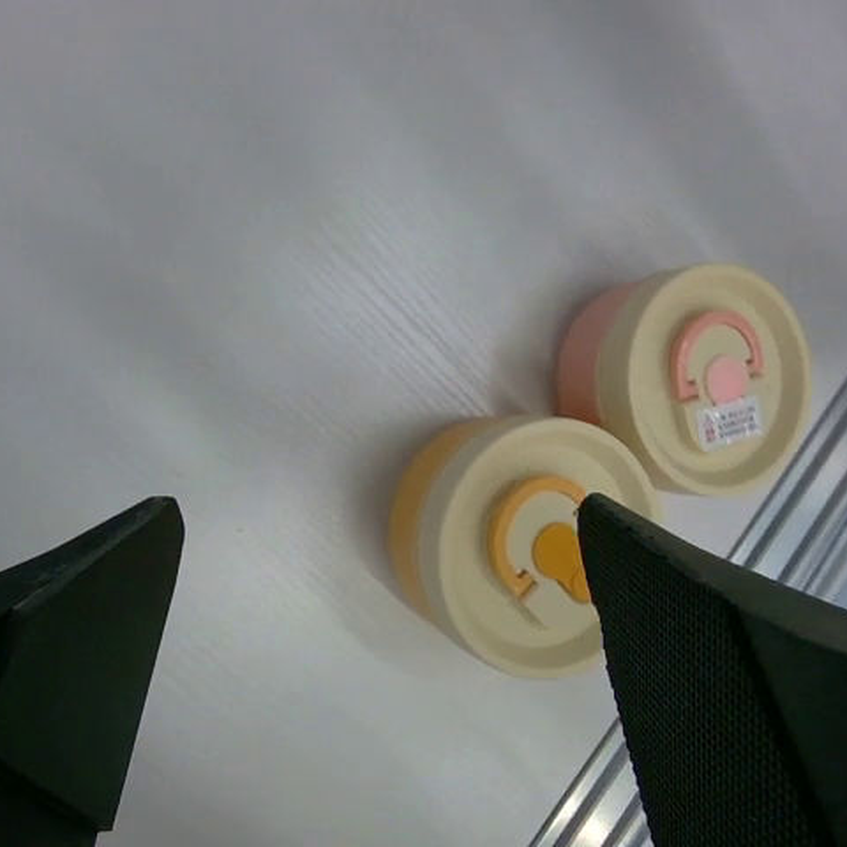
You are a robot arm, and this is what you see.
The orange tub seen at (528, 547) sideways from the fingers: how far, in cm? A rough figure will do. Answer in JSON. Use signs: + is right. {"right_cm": 7}
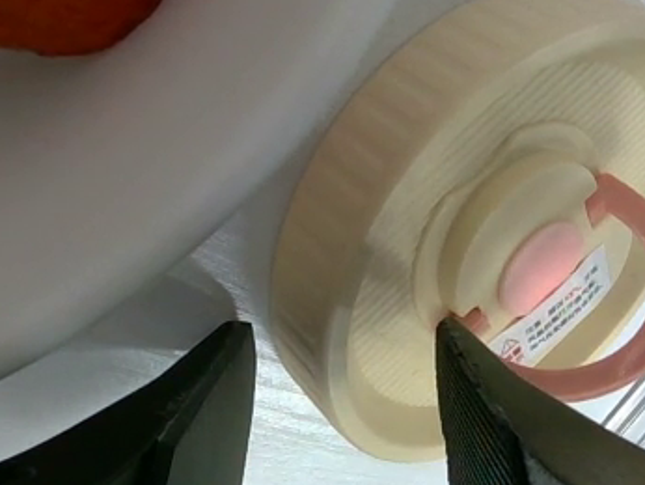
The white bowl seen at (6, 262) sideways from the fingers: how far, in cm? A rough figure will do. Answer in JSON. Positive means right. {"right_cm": -3}
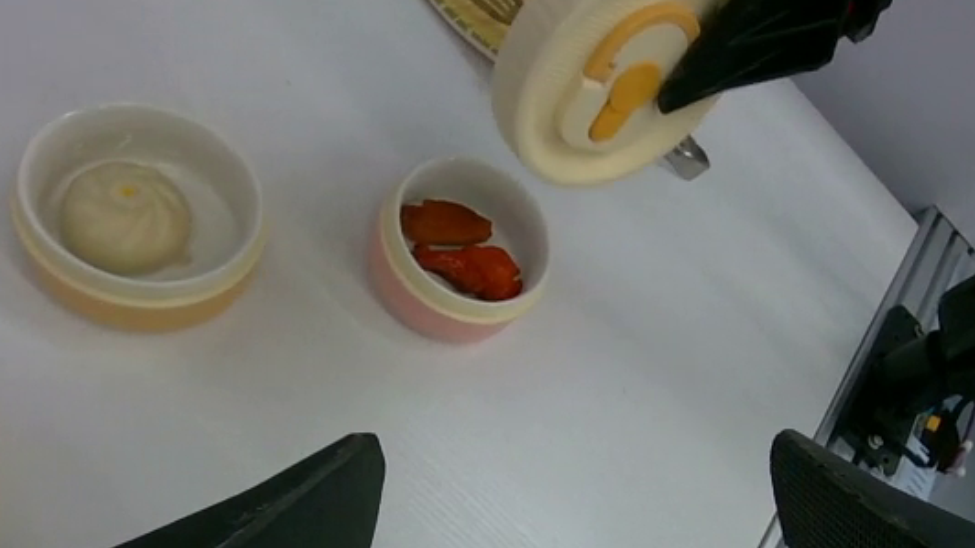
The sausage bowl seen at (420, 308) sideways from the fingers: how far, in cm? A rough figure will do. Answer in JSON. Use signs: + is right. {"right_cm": -9}
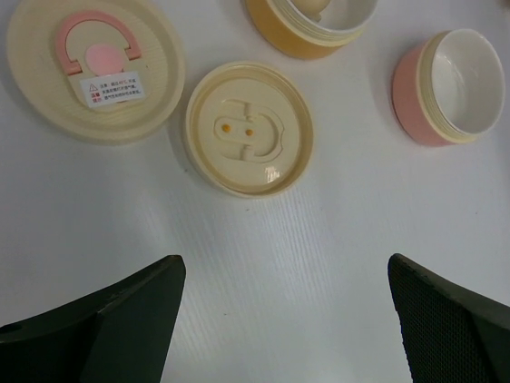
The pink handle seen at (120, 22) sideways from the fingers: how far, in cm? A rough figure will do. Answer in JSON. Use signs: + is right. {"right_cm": -12}
